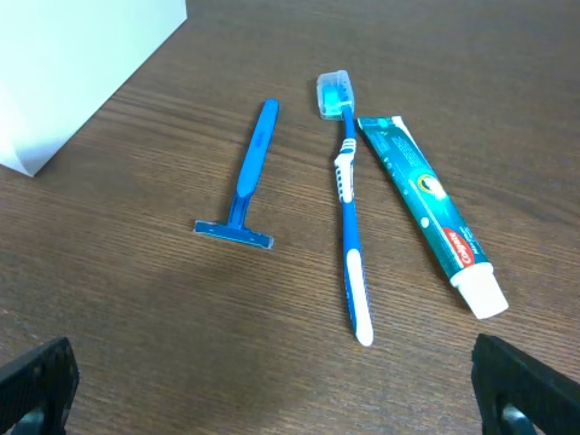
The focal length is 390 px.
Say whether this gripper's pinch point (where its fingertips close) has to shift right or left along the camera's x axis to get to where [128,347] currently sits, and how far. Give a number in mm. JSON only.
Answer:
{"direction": "left", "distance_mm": 69}

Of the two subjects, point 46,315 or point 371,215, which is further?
point 371,215

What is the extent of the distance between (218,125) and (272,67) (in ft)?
0.250

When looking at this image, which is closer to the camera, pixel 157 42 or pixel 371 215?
pixel 371 215

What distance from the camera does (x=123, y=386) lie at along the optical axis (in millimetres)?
170

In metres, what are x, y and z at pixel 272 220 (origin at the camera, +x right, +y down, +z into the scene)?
(-0.010, 0.002, 0.227)

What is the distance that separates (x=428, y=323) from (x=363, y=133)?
13.3 cm

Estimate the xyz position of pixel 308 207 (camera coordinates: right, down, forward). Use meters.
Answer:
(0.011, -0.006, 0.235)

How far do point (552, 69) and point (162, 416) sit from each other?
15.58 inches

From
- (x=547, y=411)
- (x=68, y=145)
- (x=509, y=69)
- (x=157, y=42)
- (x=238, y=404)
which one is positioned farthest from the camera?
(x=509, y=69)

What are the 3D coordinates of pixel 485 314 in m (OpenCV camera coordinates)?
(0.098, 0.049, 0.203)

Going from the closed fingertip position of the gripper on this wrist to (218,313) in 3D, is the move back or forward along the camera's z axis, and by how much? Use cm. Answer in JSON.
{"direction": "forward", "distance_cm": 9.9}

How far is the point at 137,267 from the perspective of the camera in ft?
0.657

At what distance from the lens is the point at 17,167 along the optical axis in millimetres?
218

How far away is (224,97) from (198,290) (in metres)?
0.147

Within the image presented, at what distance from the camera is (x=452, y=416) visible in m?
0.183

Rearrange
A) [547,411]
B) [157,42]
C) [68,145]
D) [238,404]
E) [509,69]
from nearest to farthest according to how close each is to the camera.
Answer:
[547,411] → [238,404] → [68,145] → [157,42] → [509,69]

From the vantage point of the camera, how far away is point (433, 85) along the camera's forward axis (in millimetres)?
315

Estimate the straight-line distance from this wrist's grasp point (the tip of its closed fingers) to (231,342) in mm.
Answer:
98

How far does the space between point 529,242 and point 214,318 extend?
19.2cm

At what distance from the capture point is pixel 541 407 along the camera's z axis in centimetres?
7.4

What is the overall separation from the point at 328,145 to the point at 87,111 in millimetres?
161

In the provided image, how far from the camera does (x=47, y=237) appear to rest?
0.202 meters

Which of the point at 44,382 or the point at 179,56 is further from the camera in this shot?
the point at 179,56

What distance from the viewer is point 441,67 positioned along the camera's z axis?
32.9 centimetres

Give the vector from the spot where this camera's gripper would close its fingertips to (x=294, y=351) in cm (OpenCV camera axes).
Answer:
(0.8, 3.0, 9.4)

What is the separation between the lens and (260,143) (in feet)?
0.795
